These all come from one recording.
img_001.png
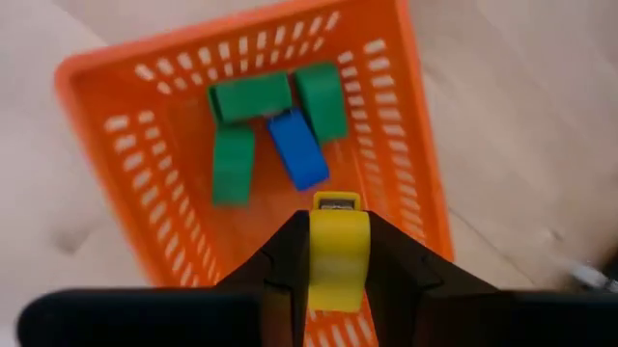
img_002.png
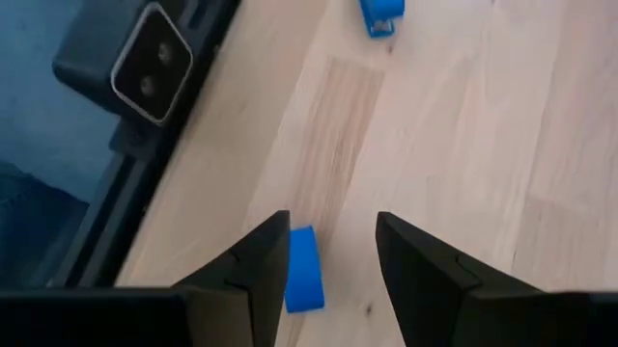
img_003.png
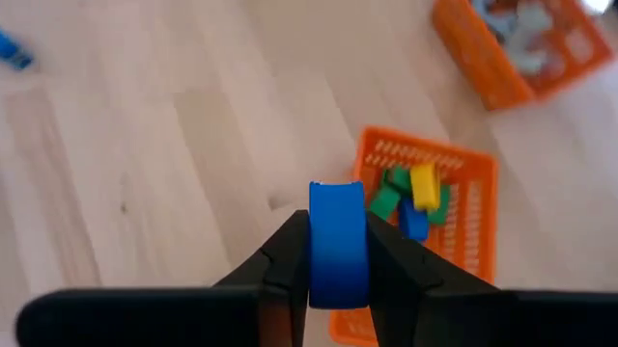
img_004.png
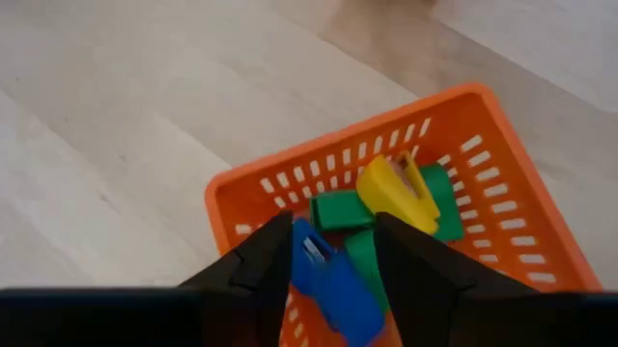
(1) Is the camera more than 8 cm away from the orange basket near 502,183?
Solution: yes
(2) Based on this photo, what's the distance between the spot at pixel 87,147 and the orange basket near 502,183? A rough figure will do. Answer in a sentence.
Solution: Going straight from the spot at pixel 87,147 to the orange basket near 502,183 covers 22 cm.
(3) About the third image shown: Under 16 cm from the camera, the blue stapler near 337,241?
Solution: yes
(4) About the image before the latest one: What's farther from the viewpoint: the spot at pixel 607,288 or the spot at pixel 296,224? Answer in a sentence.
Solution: Between the spot at pixel 607,288 and the spot at pixel 296,224, the more distant from the lens is the spot at pixel 607,288.
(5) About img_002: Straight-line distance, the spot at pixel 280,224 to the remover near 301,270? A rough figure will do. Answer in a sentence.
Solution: Between the spot at pixel 280,224 and the remover near 301,270, the distance is 5 cm.
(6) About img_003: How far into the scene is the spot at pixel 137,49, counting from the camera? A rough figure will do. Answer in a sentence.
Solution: The distance from the camera to the spot at pixel 137,49 is 28 cm.
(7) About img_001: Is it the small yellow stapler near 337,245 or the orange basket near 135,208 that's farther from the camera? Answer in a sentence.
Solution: Depth comparison of the small yellow stapler near 337,245 and the orange basket near 135,208: the farther is the orange basket.
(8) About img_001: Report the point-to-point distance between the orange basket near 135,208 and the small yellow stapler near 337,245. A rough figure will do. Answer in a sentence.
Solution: The real-world distance between the orange basket near 135,208 and the small yellow stapler near 337,245 is approximately 7 cm.
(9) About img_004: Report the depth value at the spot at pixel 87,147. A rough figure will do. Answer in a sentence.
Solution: The range from the camera to the spot at pixel 87,147 is 18 cm.
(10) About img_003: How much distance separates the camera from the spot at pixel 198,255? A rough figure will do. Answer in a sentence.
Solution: The spot at pixel 198,255 appears at a camera distance of 25 cm.
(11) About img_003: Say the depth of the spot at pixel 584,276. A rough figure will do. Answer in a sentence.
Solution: In camera coordinates, the spot at pixel 584,276 has a depth of 30 cm.
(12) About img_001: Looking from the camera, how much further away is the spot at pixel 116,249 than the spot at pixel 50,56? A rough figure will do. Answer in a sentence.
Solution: Along the optical axis, the spot at pixel 116,249 is offset behind the spot at pixel 50,56 by 2 cm.
